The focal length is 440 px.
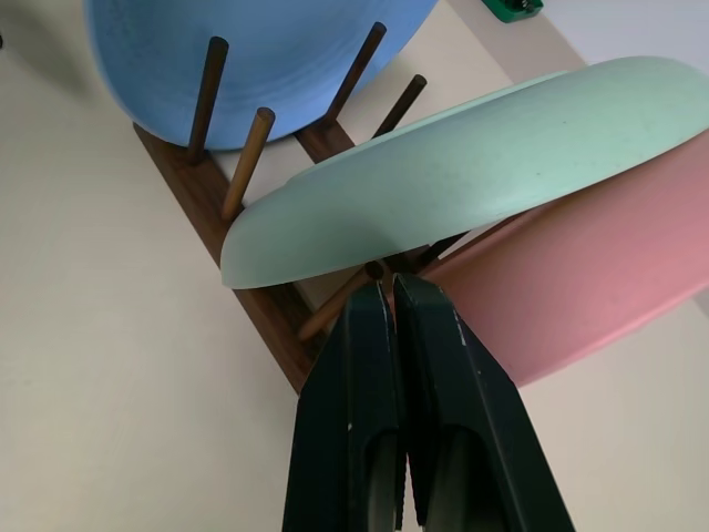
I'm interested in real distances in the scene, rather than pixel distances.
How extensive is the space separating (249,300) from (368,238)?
0.129 meters

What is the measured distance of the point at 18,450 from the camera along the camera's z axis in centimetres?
17.3

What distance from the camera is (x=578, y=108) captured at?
0.349 ft

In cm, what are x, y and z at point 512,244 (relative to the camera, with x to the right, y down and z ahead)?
(4.2, -0.6, 11.4)

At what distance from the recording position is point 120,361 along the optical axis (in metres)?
0.201

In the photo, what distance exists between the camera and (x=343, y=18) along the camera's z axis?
0.855 feet

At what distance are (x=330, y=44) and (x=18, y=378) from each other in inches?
9.52

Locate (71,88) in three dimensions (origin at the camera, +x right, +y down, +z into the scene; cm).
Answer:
(-15.9, -10.2, 24.7)

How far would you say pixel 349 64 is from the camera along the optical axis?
0.932 feet

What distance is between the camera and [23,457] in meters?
0.172

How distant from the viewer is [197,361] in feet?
0.707

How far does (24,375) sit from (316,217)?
15.7 cm

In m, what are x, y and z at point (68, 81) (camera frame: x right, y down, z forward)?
(-0.161, -0.106, 0.247)

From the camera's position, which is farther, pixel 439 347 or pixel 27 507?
pixel 27 507

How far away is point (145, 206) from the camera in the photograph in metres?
0.239

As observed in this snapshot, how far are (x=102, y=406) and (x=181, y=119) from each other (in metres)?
0.146

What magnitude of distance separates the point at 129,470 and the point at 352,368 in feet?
0.554

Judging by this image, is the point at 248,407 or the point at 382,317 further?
the point at 248,407

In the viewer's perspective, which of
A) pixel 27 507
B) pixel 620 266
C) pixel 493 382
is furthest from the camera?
pixel 27 507

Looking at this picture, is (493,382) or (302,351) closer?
(493,382)

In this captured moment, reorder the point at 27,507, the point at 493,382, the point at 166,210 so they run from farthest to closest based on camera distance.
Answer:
1. the point at 166,210
2. the point at 27,507
3. the point at 493,382

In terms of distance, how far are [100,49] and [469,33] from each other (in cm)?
38.8

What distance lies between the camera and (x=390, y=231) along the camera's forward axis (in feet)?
0.356
